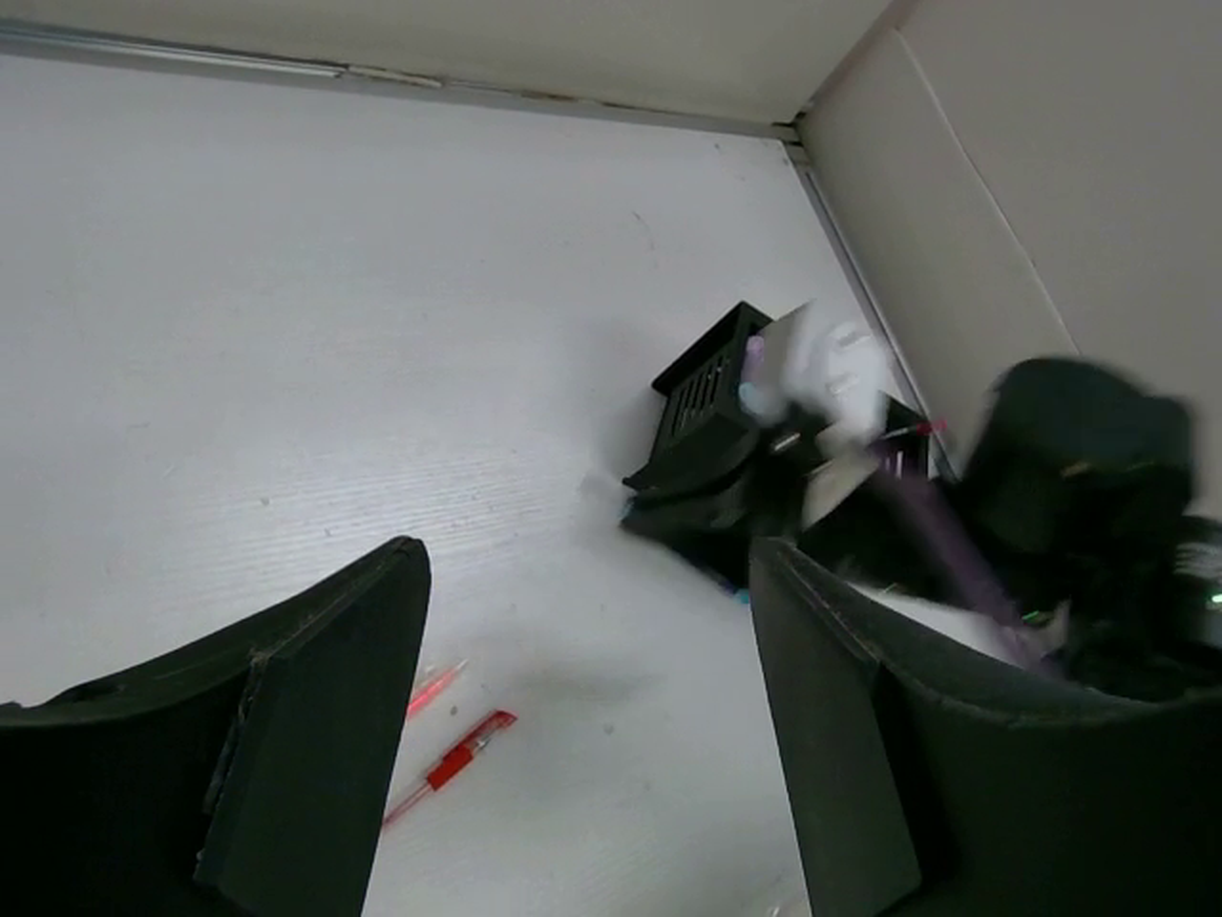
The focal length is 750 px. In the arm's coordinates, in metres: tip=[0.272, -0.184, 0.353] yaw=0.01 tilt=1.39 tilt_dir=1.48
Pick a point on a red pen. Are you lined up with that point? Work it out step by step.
Red pen: at (472, 744)
Going straight down, the gripper lands at: (326, 744)
Error right in the image ≈ 0.084 m
Error up in the image ≈ 0.004 m
Image right, in the arm's axes = (cos(yaw), sin(yaw)) = (cos(0.01), sin(0.01)) = (1.000, 0.010)
Image up, in the arm's axes = (-sin(yaw), cos(yaw)) = (-0.010, 1.000)
Move = error right × image right + error up × image up = 0.084 × (1.000, 0.010) + 0.004 × (-0.010, 1.000) = (0.084, 0.005) m
Goal = tip + move = (0.272, -0.184) + (0.084, 0.005) = (0.356, -0.179) m
Length of the move = √(0.084² + 0.005²) = 0.084 m
Lined up (within 0.02 m)? 0.084 ≥ 0.02, so no
